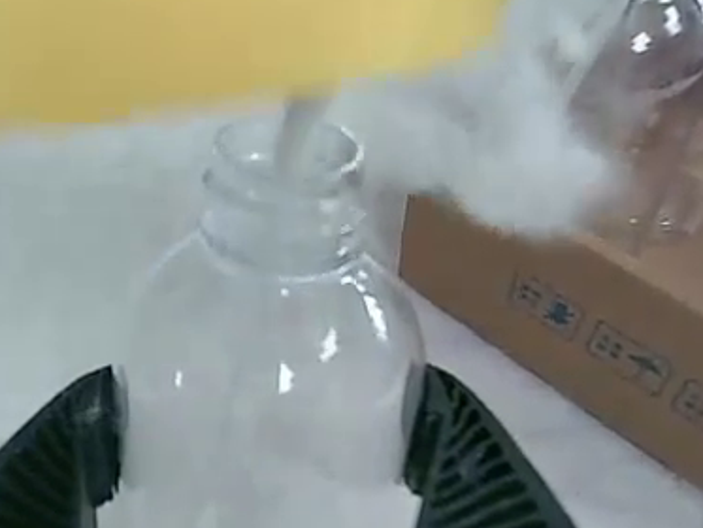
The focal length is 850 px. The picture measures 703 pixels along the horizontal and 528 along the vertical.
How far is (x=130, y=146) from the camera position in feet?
0.951

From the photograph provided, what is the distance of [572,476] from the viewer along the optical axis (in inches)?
8.57

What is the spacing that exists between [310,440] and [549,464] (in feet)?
0.373

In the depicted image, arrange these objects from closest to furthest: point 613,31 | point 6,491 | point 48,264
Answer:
point 6,491 < point 613,31 < point 48,264

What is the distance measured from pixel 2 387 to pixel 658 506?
0.171 metres

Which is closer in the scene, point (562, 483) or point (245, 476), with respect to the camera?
point (245, 476)

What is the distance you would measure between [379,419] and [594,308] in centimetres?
9.3

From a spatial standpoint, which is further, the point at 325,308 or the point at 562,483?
the point at 562,483

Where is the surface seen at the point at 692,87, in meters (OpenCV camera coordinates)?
(0.069, -0.036, 0.181)

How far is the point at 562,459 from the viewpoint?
221 mm

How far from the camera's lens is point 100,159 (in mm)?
285

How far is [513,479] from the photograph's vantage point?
10.6 centimetres

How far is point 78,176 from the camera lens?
0.916ft

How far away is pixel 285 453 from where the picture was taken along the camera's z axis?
124 millimetres

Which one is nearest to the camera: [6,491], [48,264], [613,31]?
[6,491]

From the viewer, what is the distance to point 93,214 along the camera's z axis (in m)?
0.268

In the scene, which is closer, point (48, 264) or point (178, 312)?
point (178, 312)

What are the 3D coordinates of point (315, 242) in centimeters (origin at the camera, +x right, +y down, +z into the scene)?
(-0.5, -0.3, 11.3)

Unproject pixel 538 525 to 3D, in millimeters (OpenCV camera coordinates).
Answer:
(21, 29, 97)

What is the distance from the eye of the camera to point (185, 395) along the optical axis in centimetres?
12.0

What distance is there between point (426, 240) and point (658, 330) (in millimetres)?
63
